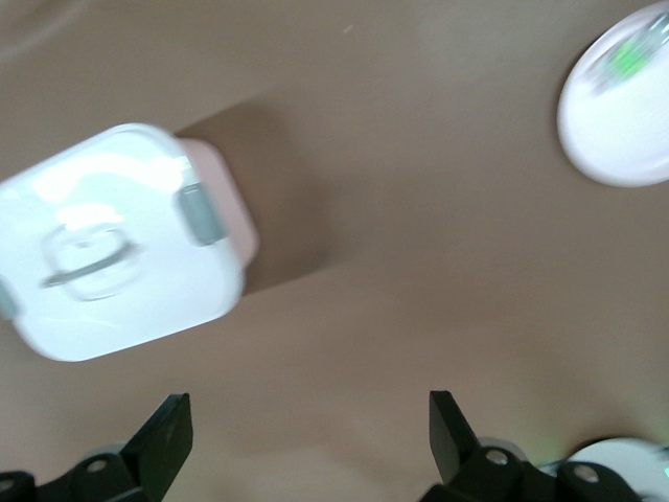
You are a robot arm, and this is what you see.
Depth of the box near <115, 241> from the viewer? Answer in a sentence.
The camera sees the box near <115, 241> at a depth of 477 mm.
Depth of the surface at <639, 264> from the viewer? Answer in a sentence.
The camera sees the surface at <639, 264> at a depth of 522 mm.
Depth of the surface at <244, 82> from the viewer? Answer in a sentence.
The camera sees the surface at <244, 82> at a depth of 534 mm.
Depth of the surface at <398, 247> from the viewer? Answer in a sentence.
The camera sees the surface at <398, 247> at a depth of 573 mm.
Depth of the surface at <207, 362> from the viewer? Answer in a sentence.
The camera sees the surface at <207, 362> at a depth of 705 mm.
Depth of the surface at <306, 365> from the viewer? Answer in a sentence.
The camera sees the surface at <306, 365> at a depth of 669 mm.
